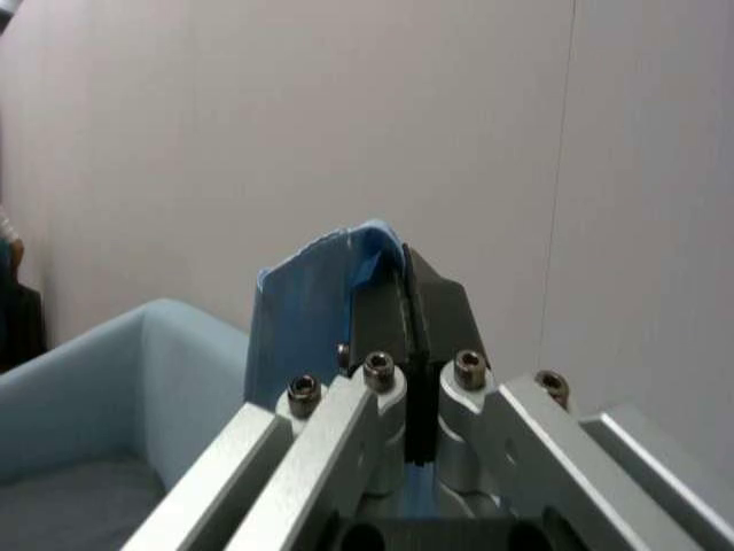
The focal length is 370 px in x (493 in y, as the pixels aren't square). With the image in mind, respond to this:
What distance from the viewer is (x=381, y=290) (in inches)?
5.01

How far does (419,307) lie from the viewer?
0.382ft

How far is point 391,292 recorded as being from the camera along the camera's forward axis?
12.7 centimetres
